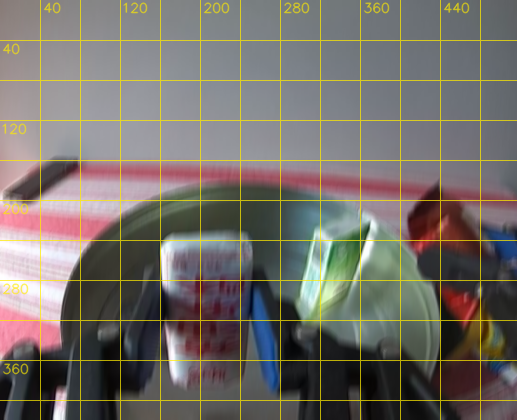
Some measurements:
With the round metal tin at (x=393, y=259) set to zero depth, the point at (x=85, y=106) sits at 19.7 cm.
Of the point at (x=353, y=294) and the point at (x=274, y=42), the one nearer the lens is the point at (x=353, y=294).
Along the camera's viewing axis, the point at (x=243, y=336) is 10.6 cm out.
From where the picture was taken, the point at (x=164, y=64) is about 40.8 cm away.
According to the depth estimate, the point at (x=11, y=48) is 33.5 cm from the camera.
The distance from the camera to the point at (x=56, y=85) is 39.6 cm.
